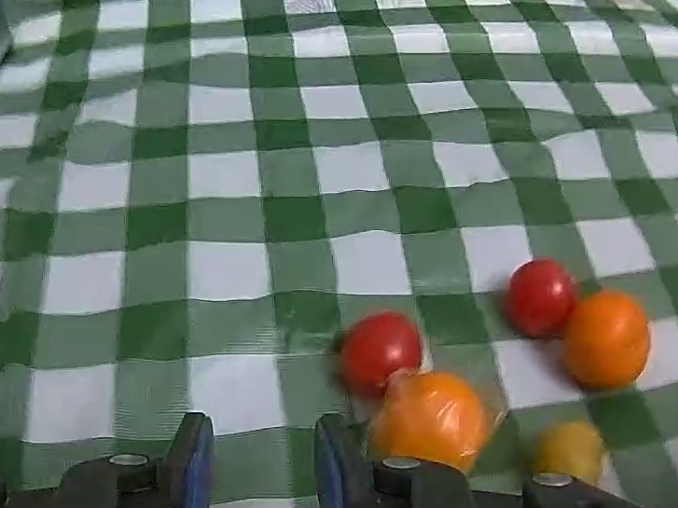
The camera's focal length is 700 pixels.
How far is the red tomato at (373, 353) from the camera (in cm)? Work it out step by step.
Physical size ≈ 3.1 cm
Edge pixels: (343, 375), (414, 326)
Size in pixels = √((414 − 343)² + (375 − 326)²) = 86 px
Distance from the camera = focal length × physical size ÷ size in pixels = 700 × 3.1 ÷ 86 = 25.2 cm
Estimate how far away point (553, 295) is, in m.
0.263
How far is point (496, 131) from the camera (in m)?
0.353
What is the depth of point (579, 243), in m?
0.304
